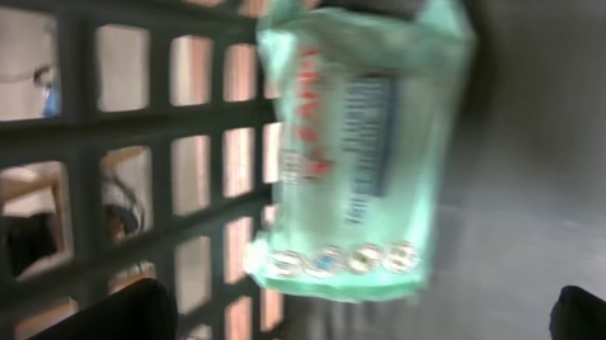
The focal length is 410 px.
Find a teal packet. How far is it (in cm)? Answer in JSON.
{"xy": [366, 71], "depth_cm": 13.3}
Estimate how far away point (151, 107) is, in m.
0.11
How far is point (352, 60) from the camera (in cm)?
13.3
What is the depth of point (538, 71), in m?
0.15
